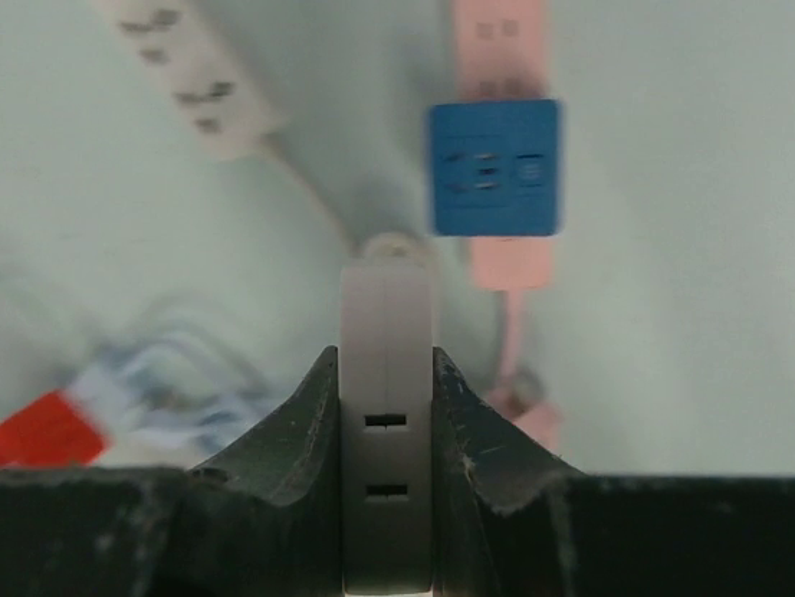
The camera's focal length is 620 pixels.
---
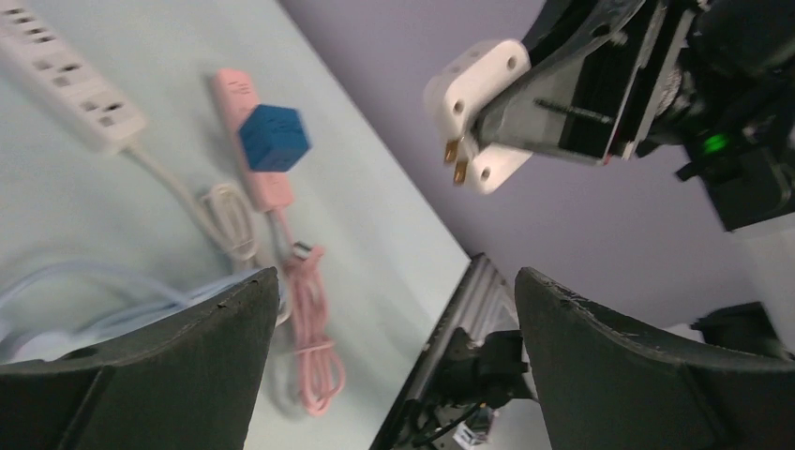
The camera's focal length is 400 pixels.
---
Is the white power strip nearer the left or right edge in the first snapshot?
Left.
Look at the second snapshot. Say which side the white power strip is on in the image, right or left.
Left.
